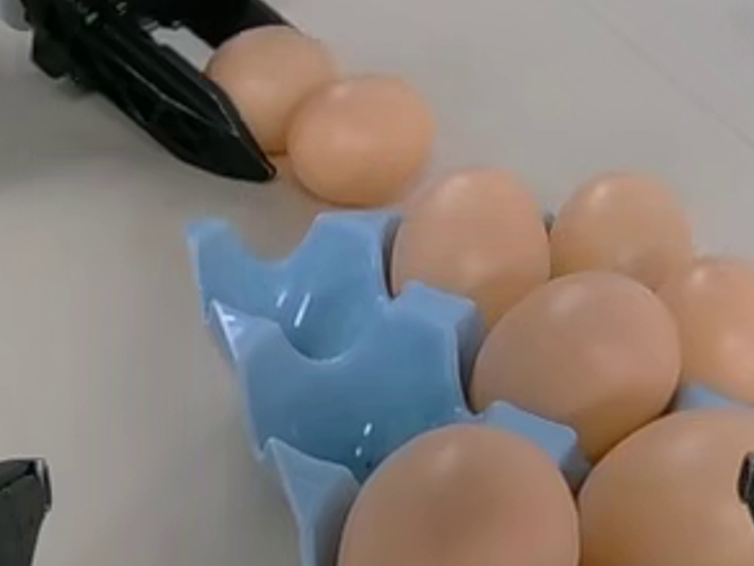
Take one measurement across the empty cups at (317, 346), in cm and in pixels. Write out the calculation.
True size: about 6.2 cm
Edge pixels: (225, 352), (477, 336)
Size in the image = sqrt((477 - 225)^2 + (352 - 336)^2) = 253 px
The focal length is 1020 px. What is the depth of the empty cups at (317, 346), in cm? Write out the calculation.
Depth = focal length * true size / size in the image = 1020 * 6.2 / 253 = 25.0 cm
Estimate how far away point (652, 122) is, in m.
0.45
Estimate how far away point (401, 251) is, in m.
0.27
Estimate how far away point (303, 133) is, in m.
0.32
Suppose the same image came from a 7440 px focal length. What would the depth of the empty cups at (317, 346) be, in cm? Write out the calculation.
Depth = focal length * true size / size in the image = 7440 * 6.2 / 253 = 182.3 cm
